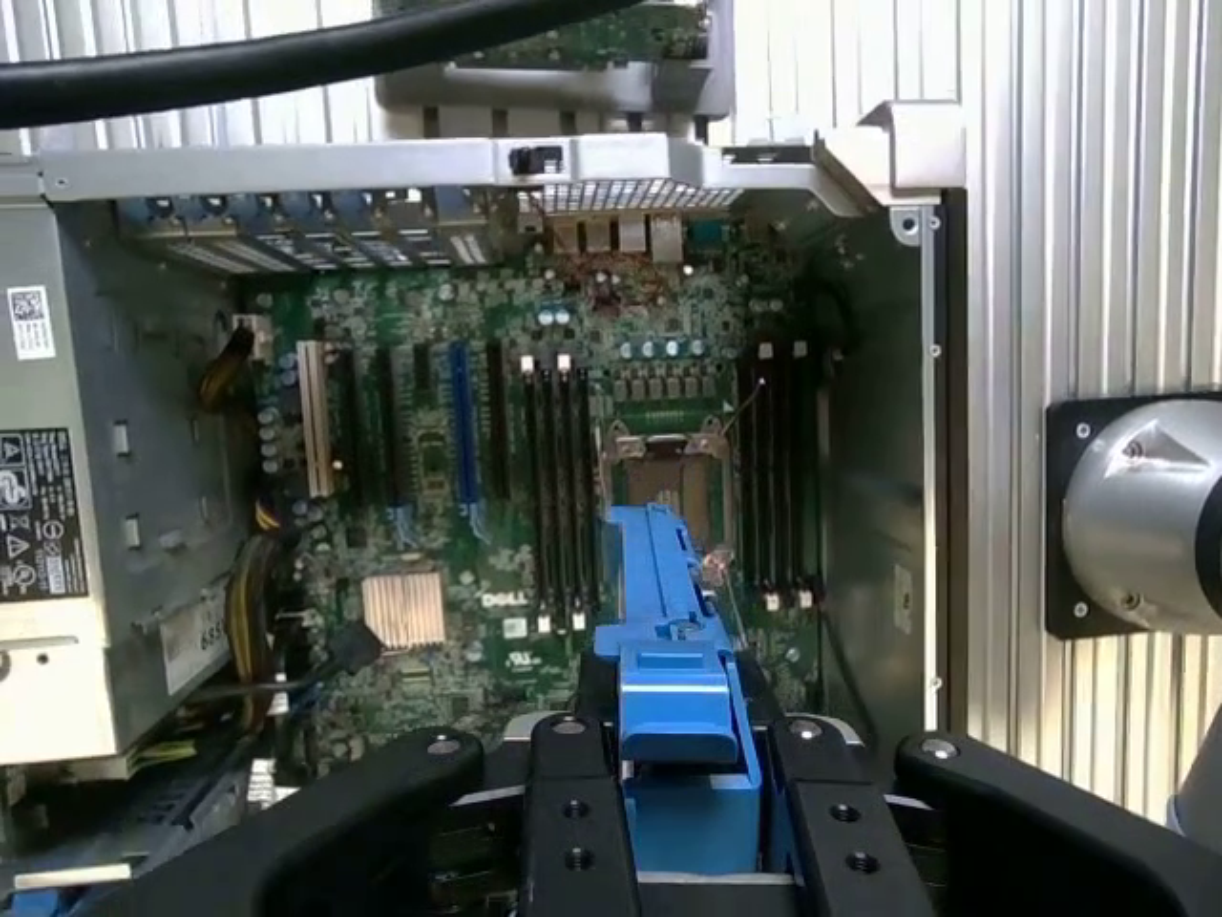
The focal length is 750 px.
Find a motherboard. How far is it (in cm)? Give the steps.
Pixel: (455, 415)
Endpoints: (281, 519), (815, 449)
Apparent size = sqrt((815 - 281)^2 + (519 - 449)^2) = 539 px
Physical size: about 31.2 cm
Depth = focal length * physical size / apparent size = 750 * 31.2 / 539 = 43.4 cm
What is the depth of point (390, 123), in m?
0.43
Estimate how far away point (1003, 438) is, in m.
0.49
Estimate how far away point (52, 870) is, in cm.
30.4
